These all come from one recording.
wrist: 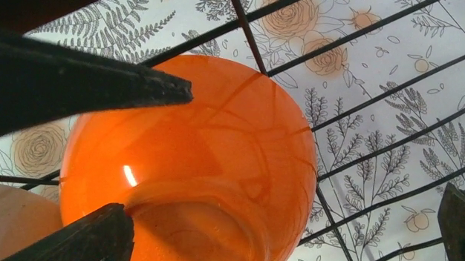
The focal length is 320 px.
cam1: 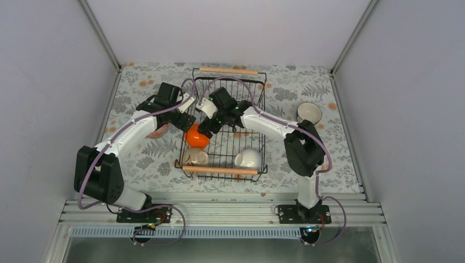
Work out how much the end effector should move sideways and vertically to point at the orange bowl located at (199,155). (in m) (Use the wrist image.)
0.028 left / 0.013 up
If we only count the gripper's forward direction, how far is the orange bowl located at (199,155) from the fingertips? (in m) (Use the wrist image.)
0.014
